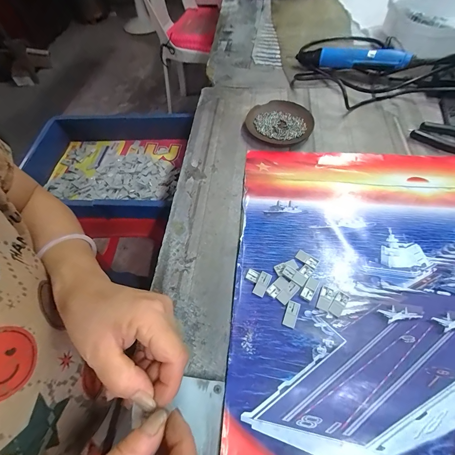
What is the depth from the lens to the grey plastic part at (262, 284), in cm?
30.8
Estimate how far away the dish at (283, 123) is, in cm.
46.1
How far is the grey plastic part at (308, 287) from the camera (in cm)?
30.3
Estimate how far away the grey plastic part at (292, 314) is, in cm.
29.0
